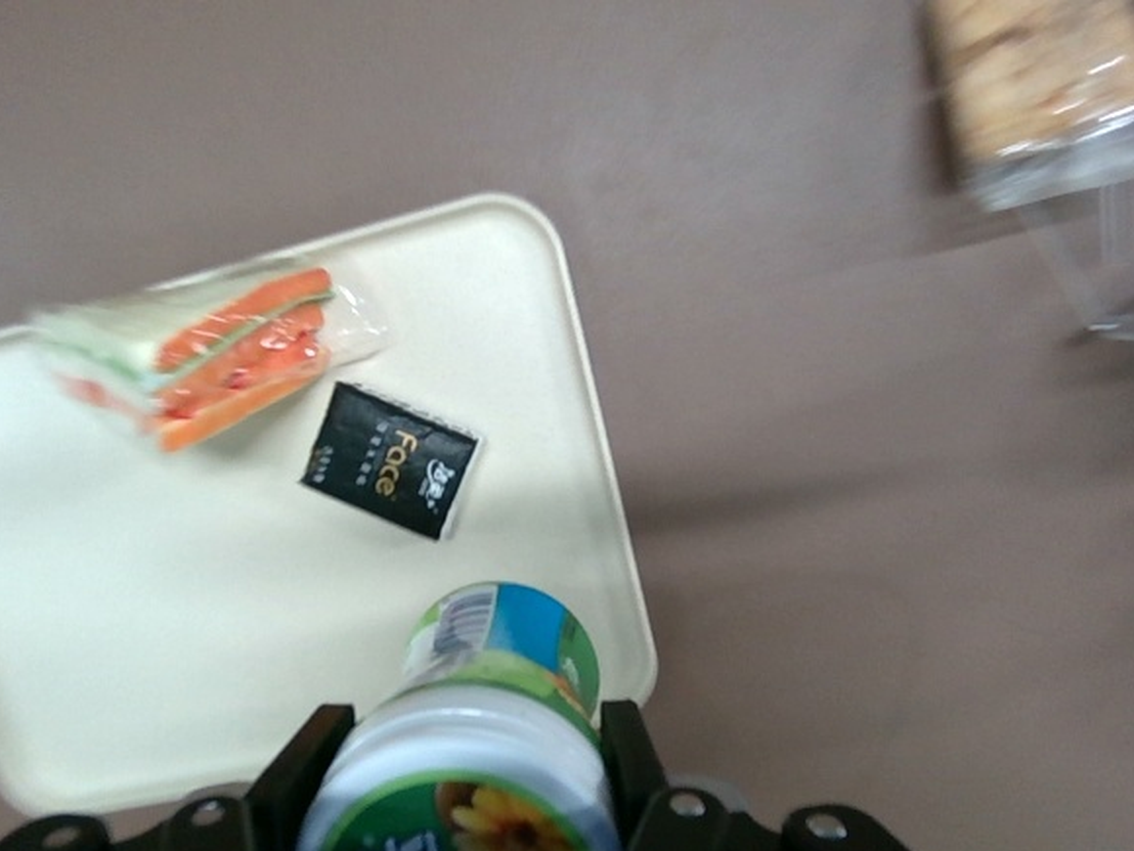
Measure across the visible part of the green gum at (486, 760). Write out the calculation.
Actual size ~ 4.2 cm
Endpoints: (335, 760), (601, 760)
Size in the image = 601 - 335 = 266 px
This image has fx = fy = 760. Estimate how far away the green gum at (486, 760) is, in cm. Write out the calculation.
Distance = focal length * actual size / size in the image = 760 * 4.2 / 266 = 12.0 cm
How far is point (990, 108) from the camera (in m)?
0.295
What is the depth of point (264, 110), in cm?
36.2
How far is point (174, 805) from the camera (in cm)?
43.4
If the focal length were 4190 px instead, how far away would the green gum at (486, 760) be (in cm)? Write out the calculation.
Distance = focal length * actual size / size in the image = 4190 * 4.2 / 266 = 66.2 cm
